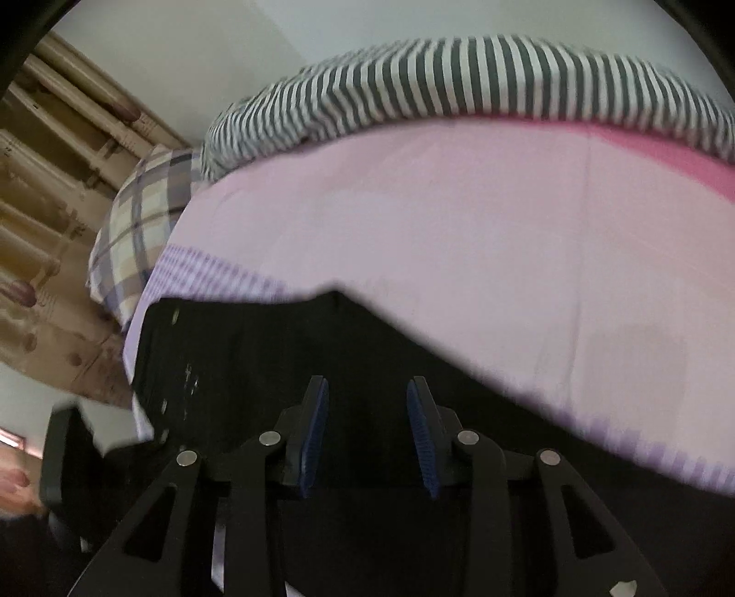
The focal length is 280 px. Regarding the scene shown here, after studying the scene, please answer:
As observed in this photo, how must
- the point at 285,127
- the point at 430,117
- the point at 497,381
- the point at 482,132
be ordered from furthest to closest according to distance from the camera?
the point at 285,127 > the point at 430,117 > the point at 482,132 > the point at 497,381

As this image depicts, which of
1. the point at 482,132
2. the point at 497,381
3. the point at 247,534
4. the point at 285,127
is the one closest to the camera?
the point at 247,534

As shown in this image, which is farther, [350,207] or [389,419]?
[350,207]

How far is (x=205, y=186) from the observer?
0.506 metres

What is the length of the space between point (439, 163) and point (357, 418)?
0.709 feet

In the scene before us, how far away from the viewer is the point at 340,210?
255 mm

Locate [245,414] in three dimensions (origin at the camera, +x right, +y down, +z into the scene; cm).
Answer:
(-9.8, 8.5, 20.6)

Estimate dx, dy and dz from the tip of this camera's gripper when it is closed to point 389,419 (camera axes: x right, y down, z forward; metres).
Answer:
(0.012, 0.026, 0.026)

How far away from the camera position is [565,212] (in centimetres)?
15.2

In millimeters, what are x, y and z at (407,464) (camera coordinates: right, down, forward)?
(23, 84, 139)

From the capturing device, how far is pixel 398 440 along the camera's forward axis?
14.7 centimetres

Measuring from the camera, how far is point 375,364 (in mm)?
174

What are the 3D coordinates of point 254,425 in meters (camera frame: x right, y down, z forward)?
(-0.088, 0.090, 0.198)

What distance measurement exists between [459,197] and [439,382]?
14.0cm

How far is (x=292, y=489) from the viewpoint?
0.204 feet

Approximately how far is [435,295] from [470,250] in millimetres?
40

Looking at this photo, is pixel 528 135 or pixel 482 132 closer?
pixel 528 135

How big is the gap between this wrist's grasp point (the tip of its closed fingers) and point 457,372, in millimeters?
54

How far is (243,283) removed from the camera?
285 mm

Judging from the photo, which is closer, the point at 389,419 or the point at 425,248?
the point at 389,419

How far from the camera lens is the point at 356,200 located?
0.249 meters

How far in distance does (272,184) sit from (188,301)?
187 millimetres

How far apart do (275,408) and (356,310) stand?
0.095 meters

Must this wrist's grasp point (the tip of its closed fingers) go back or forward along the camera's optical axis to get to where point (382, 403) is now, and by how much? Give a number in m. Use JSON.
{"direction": "forward", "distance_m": 0.032}

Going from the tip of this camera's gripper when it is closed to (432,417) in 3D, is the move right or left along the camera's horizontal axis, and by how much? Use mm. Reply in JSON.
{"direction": "right", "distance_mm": 21}

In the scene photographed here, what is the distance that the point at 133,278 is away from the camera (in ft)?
1.653

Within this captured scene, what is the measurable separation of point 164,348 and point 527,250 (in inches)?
14.88
